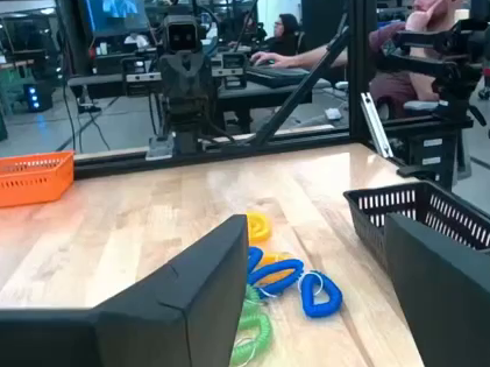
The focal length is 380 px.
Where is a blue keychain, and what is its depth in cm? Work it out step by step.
Location: (325, 309)
Endpoints: (302, 296), (340, 290)
Apparent span = sqrt((340 - 302)^2 + (296 - 290)^2) = 38 px
Real span ≈ 3.6 cm
Depth = focal length * real span / apparent span = 380 * 3.6 / 38 = 36.0 cm
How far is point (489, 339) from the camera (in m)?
0.061
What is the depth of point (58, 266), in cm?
43.5
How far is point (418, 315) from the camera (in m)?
0.085
